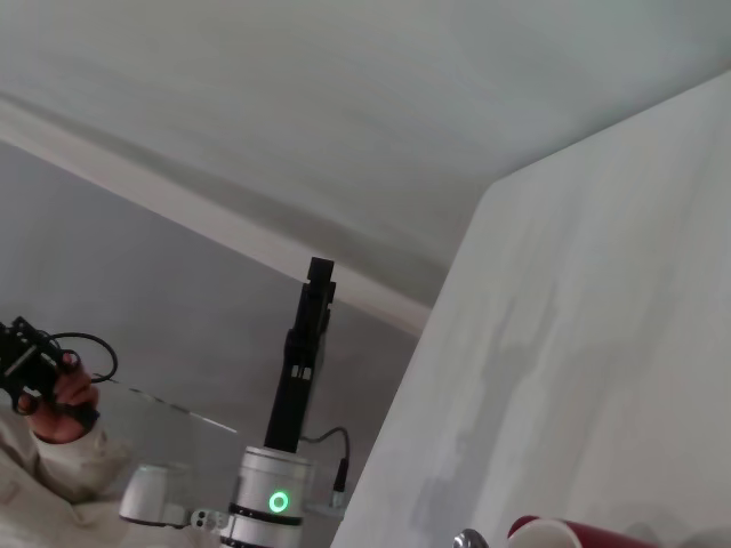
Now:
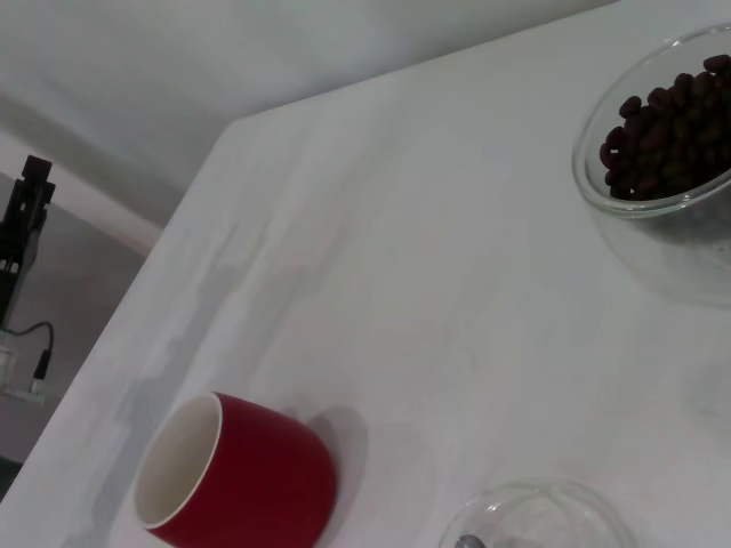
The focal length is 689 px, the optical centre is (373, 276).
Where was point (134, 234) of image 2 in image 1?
[400, 314]
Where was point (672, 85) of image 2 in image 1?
out of view
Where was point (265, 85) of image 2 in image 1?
[527, 139]
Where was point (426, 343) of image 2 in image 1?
out of view
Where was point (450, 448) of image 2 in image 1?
out of view
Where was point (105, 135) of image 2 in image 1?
[367, 222]
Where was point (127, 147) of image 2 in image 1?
[388, 231]
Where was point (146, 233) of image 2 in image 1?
[415, 313]
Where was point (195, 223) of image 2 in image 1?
[468, 299]
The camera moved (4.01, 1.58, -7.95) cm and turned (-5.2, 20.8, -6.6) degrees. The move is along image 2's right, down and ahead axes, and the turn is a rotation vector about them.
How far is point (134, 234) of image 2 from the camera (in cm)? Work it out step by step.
In image 1: (400, 314)
Lens distortion: small
With the camera's turn undone = (400, 314) rotated by (5.2, -20.8, 6.6) degrees = (141, 239)
Disparity in x = 141 - 134 = 7 px, too small to triangulate
Estimated depth ≈ 167.1 cm
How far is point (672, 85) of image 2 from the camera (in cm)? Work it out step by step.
In image 1: out of view, so can't triangulate
Estimated depth ≈ 28.6 cm
